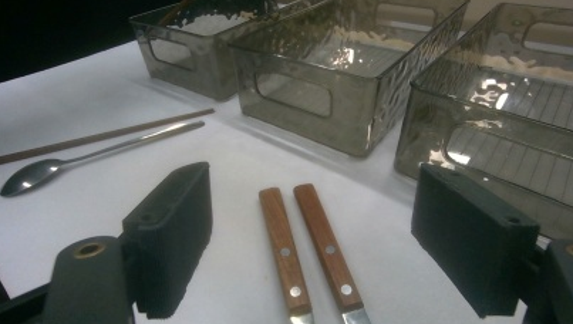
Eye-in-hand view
**For the log: distance between the chopstick @ <93, 138> and the spoon @ <60, 166>? I need it in metres.**
about 0.048 metres

**Of the spot at pixel <124, 122> and the spoon @ <60, 166>, which is a longer way from the camera?**
the spot at pixel <124, 122>

**Can you tell how far the spot at pixel <370, 260> is from the camera? I need it in metres.**
about 0.197 metres

**Looking at this photo, is the spot at pixel <531, 176> or the spot at pixel <459, 56> farther from where the picture was taken?**
the spot at pixel <459, 56>

**Say the depth of the chopstick @ <93, 138>. I need it in metres.**
about 0.317 metres

**Estimate the distance from the camera to the spot at pixel <302, 22>. I need it in metres.**
about 0.377 metres

**Where along the depth axis is the spot at pixel <238, 257>, counting from the camera? I need it in metres.**
about 0.203 metres

